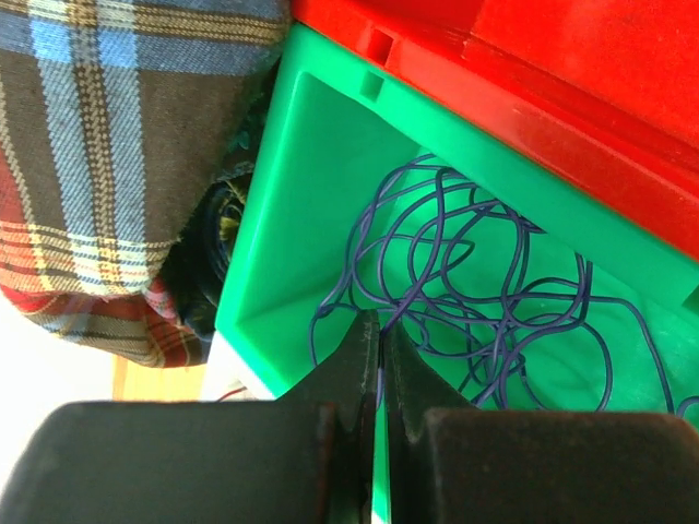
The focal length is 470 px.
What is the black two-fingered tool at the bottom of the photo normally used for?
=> Gripping and picking things up
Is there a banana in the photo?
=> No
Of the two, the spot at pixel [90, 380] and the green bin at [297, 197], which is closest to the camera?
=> the green bin at [297, 197]
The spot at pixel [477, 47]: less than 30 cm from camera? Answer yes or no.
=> yes
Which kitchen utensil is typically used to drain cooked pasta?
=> A colander
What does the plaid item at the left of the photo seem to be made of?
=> It seems to be made of woven fabric.
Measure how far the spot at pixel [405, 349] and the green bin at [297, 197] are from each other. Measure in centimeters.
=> 7.5 cm
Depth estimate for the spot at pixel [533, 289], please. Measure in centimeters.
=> 17.5 cm
